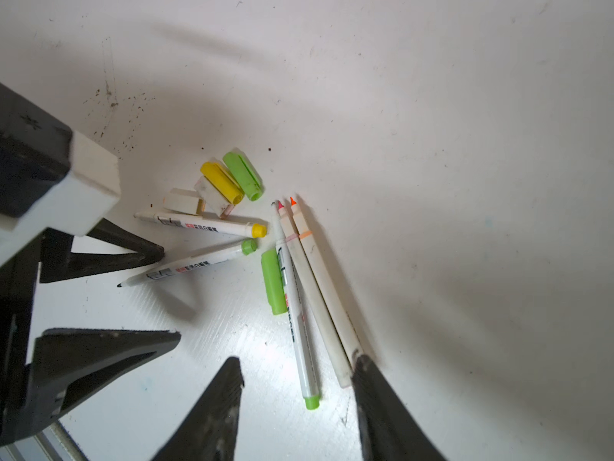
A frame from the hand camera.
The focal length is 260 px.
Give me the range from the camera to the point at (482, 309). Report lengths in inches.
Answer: 6.1 in
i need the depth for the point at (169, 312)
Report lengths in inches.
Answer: 8.3 in
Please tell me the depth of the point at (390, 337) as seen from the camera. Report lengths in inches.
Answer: 6.5 in
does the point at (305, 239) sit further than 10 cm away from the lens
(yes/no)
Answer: Yes
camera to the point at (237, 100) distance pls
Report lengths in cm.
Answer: 21.9 cm
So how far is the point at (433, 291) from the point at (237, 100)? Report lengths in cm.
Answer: 20.5 cm
